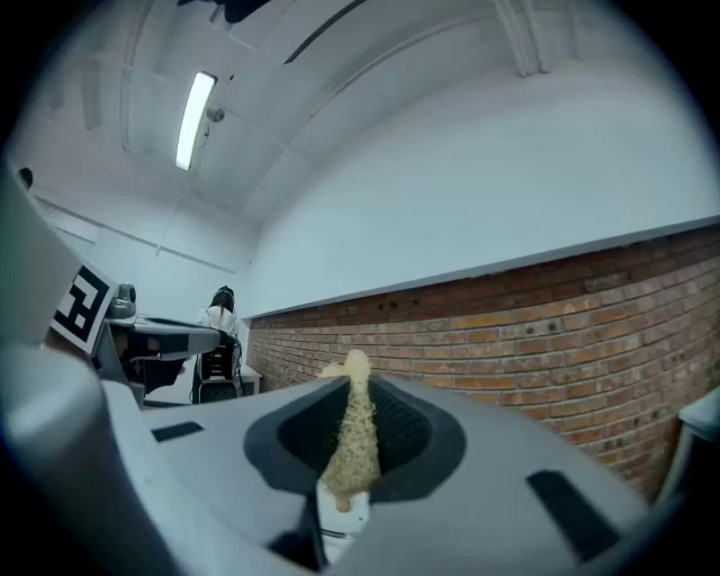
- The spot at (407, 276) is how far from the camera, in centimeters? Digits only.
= 66.3
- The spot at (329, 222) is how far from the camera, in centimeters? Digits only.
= 116.4
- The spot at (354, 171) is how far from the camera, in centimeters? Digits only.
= 114.8
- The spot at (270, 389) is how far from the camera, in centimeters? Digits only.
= 139.3
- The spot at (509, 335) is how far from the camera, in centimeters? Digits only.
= 48.6
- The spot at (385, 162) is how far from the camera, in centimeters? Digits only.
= 94.7
